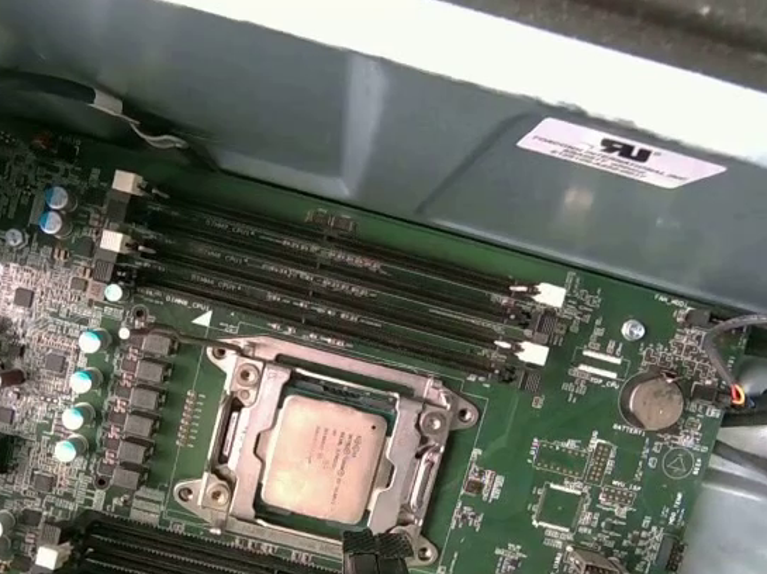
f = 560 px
What's the spatial distance between the cpu at column 328, row 456 and the motherboard at column 552, row 483? Tell me briefly. -> Roughly 87 mm.
Check whether the width of the cpu is under 30 mm. -> no
Tell me how far into the scene the motherboard sits, measured from the camera. Tell me briefly. -> That's 211 mm.
